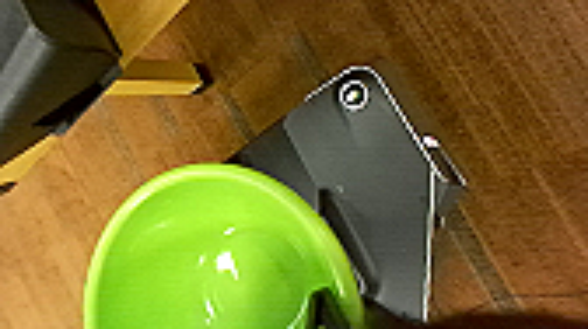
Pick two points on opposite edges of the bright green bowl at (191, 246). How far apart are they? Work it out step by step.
Physical span ≈ 11.0 cm
Edges: (99, 246), (337, 246)
Span in pixels = 337 - 99 = 238 px
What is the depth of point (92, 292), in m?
0.143
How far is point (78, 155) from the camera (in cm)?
157.7
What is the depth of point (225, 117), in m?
1.110
